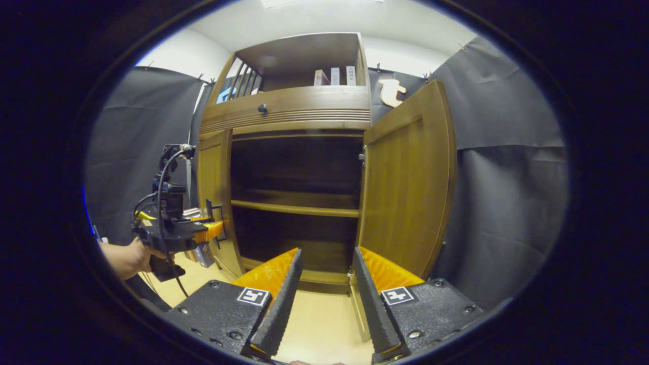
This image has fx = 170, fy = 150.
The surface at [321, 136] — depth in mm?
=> 405
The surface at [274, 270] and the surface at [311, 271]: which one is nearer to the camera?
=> surface at [274, 270]
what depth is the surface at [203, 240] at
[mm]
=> 245
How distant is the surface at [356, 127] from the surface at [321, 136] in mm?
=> 93
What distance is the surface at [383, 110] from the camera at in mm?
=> 1052
